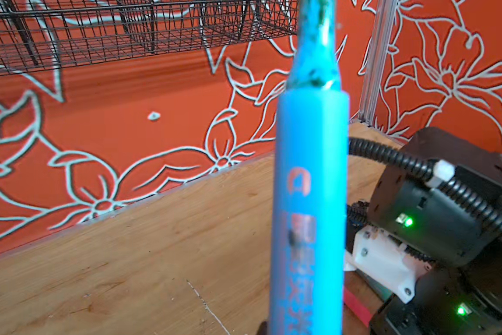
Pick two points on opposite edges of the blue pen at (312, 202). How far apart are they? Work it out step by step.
Real size ≈ 1.4 cm
Edge pixels: (273, 201), (346, 203)
Size in pixels = √((346 − 273)² + (203 − 201)²) = 73 px
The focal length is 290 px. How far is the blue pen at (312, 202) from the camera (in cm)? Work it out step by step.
Depth = focal length × real size / size in pixels = 290 × 1.4 / 73 = 5.6 cm
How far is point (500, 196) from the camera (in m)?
0.154
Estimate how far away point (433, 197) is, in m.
0.161
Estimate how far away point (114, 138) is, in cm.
49.2
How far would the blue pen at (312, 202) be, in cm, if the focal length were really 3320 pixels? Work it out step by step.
Depth = focal length × real size / size in pixels = 3320 × 1.4 / 73 = 63.7 cm
